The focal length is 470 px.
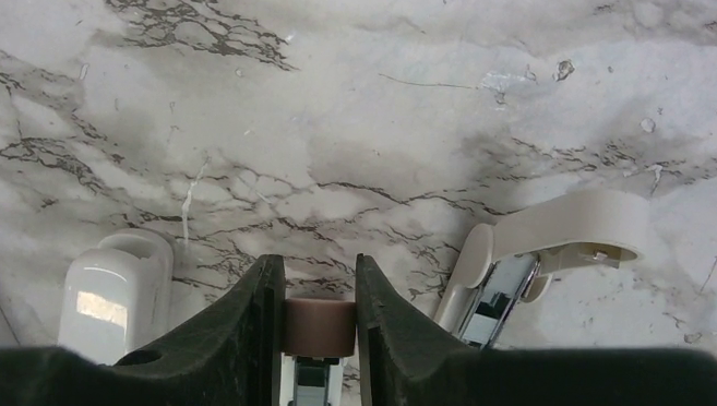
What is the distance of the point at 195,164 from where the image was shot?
0.185 m

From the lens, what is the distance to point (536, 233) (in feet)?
0.490

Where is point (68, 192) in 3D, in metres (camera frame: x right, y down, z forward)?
(-0.118, -0.004, 0.186)

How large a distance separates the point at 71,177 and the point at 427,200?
0.144 metres

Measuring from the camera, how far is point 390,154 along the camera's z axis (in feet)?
0.616

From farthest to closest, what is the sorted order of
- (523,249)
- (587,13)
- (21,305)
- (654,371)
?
1. (21,305)
2. (587,13)
3. (523,249)
4. (654,371)

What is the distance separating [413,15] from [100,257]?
0.462 feet

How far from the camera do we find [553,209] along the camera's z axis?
0.471 feet

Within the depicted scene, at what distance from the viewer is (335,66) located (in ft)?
0.582

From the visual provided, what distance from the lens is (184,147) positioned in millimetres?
183

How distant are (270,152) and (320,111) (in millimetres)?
25

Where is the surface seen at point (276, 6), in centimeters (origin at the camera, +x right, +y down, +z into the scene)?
(-3.0, -7.1, 17.0)

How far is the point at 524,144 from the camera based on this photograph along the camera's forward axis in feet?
0.620

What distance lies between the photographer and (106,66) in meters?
0.173

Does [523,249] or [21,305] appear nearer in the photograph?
[523,249]

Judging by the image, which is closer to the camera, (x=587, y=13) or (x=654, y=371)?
(x=654, y=371)

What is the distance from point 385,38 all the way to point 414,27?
1.1 cm

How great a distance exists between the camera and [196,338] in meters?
0.080

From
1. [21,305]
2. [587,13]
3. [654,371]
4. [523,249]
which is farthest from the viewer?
[21,305]

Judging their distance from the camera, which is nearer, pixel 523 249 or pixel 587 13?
pixel 523 249

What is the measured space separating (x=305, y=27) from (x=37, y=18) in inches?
3.88

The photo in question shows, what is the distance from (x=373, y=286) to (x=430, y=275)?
0.097 meters

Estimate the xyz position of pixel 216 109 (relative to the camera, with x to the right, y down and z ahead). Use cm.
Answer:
(-5.5, -3.6, 18.0)
